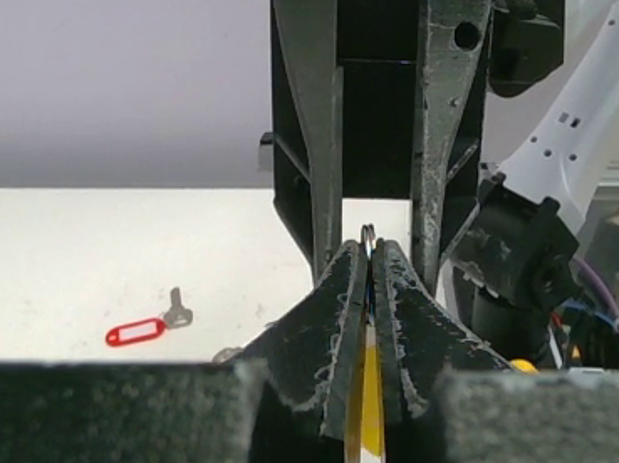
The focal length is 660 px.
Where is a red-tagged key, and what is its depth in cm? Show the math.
Location: (148, 327)
Edges: (107, 338), (164, 326)
Size in the image = sqrt((164 - 107)^2 + (338 - 326)^2) = 58 px
Actual size ≈ 4.8 cm
Distance = focal length * actual size / size in the image = 660 * 4.8 / 58 = 54.6 cm
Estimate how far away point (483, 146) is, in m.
0.82
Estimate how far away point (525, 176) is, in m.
0.48
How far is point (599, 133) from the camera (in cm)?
46.8
